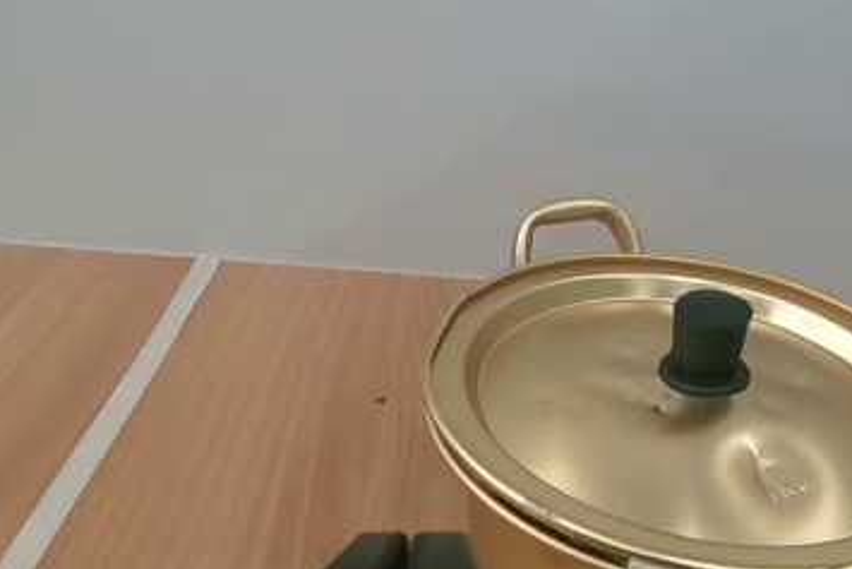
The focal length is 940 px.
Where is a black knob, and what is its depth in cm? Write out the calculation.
Pixel: (706, 346)
Edges: (701, 396), (709, 289)
Size in the image = sqrt((709 - 701)^2 + (396 - 289)^2) = 107 px
Actual size: about 3.2 cm
Depth = focal length * actual size / size in the image = 940 * 3.2 / 107 = 28.1 cm
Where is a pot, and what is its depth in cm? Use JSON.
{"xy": [716, 538], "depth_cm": 23.3}
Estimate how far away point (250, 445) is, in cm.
36.2
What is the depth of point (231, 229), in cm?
48.3
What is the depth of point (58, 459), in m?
0.34
